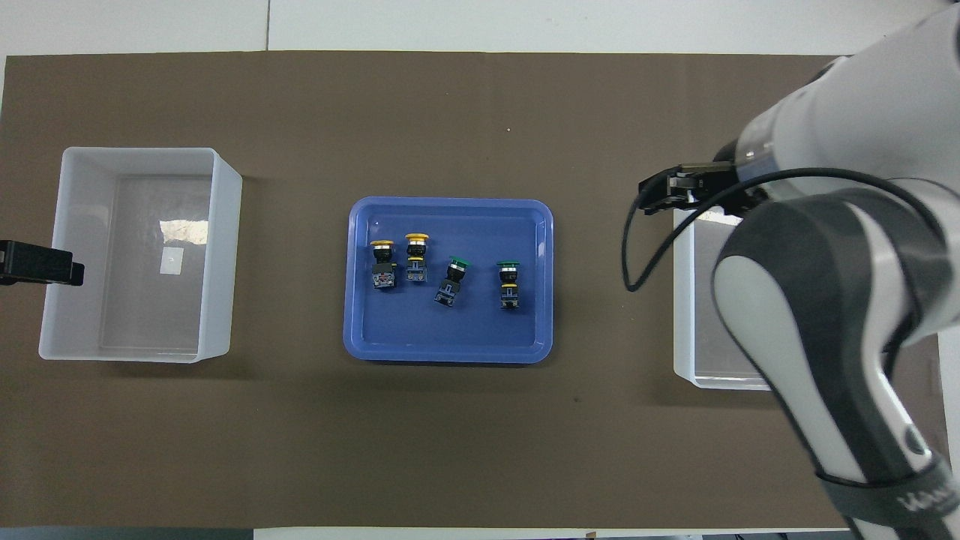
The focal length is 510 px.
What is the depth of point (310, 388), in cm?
84.1
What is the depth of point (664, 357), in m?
0.841
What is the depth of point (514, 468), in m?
0.817
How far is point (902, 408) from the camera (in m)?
0.256
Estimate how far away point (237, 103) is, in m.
0.886
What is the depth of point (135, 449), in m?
0.815
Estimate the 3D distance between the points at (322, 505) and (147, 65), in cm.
80.7
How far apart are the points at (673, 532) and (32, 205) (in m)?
1.196
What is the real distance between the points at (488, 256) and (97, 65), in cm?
77.4
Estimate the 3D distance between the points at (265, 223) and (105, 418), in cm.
40.1
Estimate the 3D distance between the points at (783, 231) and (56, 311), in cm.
94.0
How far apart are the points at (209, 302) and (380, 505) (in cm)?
40.8
